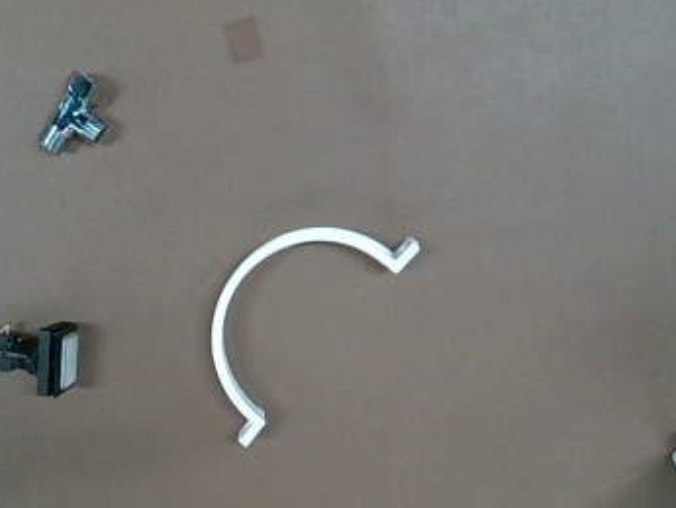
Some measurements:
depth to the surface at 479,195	57.3 cm
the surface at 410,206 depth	57.0 cm
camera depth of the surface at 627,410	60.3 cm
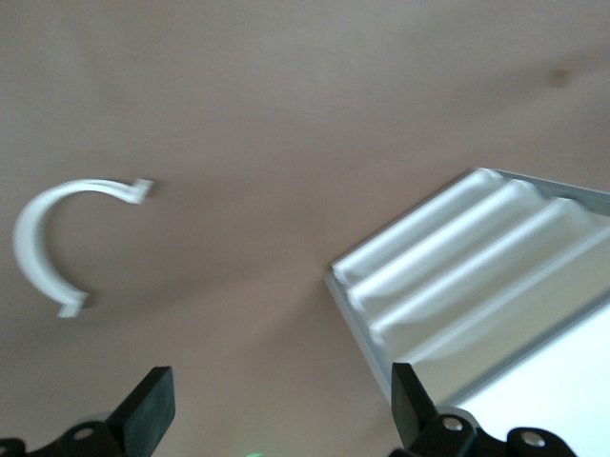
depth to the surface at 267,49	42.6 cm
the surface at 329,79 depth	45.0 cm
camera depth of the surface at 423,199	52.4 cm
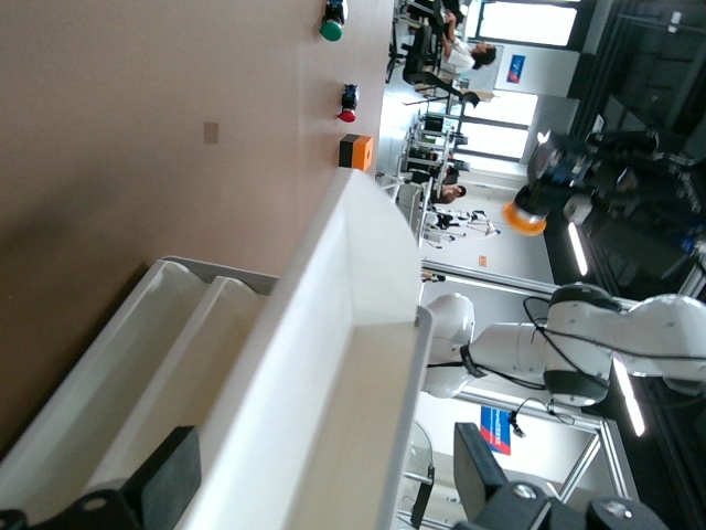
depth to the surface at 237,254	62.1 cm
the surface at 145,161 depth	39.8 cm
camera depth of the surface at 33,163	29.2 cm
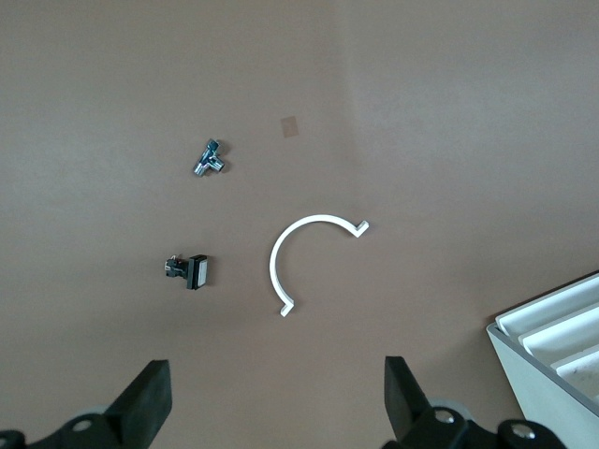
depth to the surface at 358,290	59.0 cm
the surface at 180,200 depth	57.3 cm
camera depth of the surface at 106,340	60.1 cm
